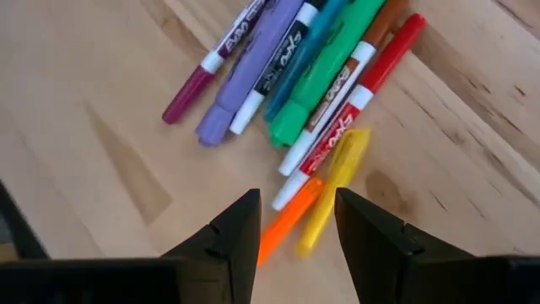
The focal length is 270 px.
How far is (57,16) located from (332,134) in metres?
0.252

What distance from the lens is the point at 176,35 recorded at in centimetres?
19.8

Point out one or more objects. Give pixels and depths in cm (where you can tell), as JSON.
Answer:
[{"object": "purple marker", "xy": [252, 72], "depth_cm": 16.7}, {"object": "green marker", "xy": [325, 72], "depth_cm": 15.5}, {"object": "yellow marker", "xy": [332, 190]}, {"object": "red marker", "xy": [359, 89], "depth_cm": 15.6}, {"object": "orange marker", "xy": [287, 221], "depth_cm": 17.1}]

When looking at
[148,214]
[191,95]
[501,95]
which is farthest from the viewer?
[148,214]

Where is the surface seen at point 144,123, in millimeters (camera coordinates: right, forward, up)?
(-100, 208, 22)

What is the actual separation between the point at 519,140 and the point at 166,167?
0.718ft

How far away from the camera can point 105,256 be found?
0.223 m

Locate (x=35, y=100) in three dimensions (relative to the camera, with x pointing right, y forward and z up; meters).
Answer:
(-0.213, 0.240, 0.047)

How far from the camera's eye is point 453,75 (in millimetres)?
149

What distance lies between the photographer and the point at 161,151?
0.671 feet

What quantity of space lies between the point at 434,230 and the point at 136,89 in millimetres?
225

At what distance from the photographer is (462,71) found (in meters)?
0.148

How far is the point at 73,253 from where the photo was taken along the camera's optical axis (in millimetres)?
233

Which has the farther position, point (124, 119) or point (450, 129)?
point (124, 119)

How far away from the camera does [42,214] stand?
0.795ft

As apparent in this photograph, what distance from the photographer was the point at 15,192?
0.251 metres

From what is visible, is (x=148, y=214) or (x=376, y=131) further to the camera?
(x=148, y=214)

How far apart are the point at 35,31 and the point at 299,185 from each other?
0.875 feet
